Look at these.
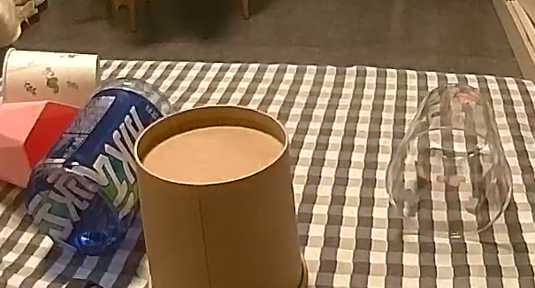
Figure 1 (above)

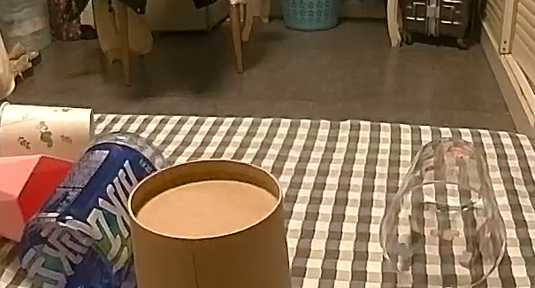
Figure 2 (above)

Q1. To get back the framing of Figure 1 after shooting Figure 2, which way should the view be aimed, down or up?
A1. down

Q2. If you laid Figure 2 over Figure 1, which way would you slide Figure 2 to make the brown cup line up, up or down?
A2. up

